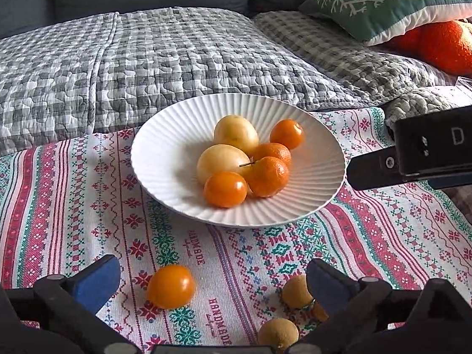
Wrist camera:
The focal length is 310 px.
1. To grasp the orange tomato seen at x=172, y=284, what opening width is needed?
3.3 cm
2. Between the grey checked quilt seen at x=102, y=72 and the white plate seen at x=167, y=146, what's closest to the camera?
the white plate
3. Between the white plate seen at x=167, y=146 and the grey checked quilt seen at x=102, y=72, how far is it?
16.9 cm
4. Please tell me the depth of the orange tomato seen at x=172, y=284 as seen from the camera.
21.2 cm
